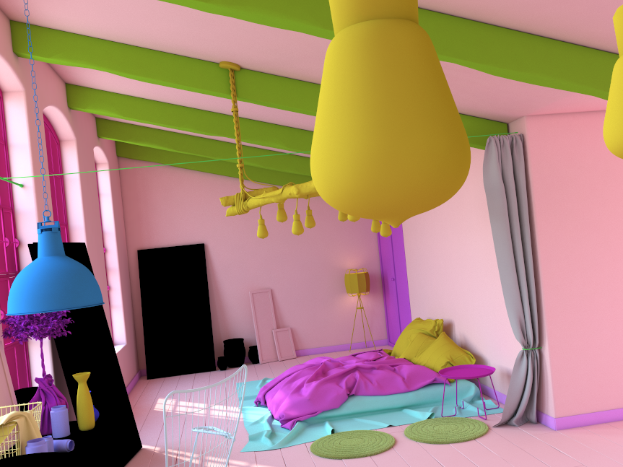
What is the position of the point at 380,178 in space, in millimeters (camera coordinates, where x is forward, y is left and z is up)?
(364, -39, 31)

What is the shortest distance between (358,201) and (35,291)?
349cm

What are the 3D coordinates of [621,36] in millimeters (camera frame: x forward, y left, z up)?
(691, -336, 213)

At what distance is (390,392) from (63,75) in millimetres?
5104

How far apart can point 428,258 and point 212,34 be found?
5.00 m

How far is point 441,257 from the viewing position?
8521 mm

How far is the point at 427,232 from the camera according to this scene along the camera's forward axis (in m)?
8.99

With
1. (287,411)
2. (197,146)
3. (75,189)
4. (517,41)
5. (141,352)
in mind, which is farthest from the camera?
(141,352)

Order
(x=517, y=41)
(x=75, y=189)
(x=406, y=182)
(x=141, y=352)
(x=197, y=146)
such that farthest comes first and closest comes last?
(x=141, y=352), (x=197, y=146), (x=75, y=189), (x=517, y=41), (x=406, y=182)

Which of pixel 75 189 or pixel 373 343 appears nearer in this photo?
pixel 75 189

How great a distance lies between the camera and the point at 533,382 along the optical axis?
238 inches

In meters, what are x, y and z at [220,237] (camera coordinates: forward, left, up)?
(11.46, 1.62, -0.08)

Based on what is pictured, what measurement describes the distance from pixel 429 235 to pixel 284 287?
3.55m

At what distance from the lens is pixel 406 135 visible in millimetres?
360

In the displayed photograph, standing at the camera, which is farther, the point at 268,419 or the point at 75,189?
the point at 75,189

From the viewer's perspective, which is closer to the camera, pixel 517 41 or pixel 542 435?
pixel 517 41

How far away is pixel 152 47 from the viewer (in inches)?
227

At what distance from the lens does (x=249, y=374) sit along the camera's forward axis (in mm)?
10228

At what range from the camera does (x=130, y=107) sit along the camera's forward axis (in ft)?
25.3

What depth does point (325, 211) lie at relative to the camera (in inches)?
463

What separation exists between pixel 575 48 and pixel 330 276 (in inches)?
311

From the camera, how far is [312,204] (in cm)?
1172

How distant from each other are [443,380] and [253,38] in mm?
4339
